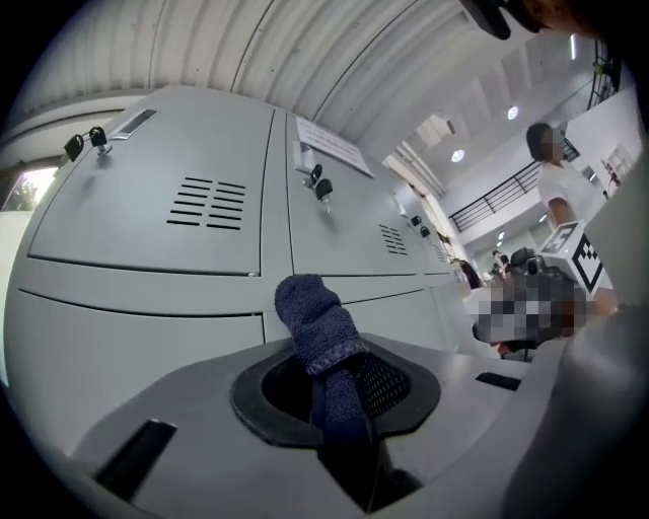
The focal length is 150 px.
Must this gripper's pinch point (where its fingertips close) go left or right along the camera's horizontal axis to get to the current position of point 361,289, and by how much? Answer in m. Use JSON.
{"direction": "right", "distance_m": 0.034}

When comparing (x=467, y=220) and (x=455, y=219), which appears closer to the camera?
(x=467, y=220)

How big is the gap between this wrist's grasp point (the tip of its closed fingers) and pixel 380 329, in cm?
9.0

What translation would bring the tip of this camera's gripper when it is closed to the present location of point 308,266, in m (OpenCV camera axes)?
(-0.027, -0.046, 0.045)

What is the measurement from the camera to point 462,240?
4194mm

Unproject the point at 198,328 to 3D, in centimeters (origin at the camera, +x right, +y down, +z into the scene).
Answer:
(-8.9, 4.8, 8.1)

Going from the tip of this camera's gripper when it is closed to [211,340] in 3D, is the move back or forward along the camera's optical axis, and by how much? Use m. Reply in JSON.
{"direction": "back", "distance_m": 0.027}

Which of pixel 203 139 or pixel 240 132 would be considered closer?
pixel 203 139

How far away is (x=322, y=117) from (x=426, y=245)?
4.873ft

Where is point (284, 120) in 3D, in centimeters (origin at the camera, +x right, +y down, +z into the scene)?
(-9.8, -31.7, 27.2)

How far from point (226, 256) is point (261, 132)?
0.787ft

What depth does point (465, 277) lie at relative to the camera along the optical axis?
605 millimetres

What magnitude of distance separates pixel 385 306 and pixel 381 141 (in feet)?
5.142

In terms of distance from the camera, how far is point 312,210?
0.635 feet

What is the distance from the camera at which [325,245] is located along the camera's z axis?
0.179m

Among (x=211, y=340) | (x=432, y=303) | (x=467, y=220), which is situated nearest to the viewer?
(x=211, y=340)

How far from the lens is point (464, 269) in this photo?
1.782 m

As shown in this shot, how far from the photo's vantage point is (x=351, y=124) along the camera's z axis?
47.25 inches

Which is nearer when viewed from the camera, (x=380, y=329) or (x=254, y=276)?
(x=254, y=276)

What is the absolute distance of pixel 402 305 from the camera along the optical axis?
8.45 inches

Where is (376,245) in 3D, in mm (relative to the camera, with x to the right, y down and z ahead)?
(80, -21, 242)

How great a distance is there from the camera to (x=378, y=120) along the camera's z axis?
1110mm

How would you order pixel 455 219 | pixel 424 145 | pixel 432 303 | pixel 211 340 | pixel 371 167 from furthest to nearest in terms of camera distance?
pixel 455 219 > pixel 424 145 > pixel 371 167 > pixel 432 303 > pixel 211 340

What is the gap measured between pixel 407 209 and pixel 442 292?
0.264 meters

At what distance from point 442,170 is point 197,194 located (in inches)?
259.95

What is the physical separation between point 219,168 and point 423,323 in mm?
375

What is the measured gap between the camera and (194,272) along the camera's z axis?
9.5 cm
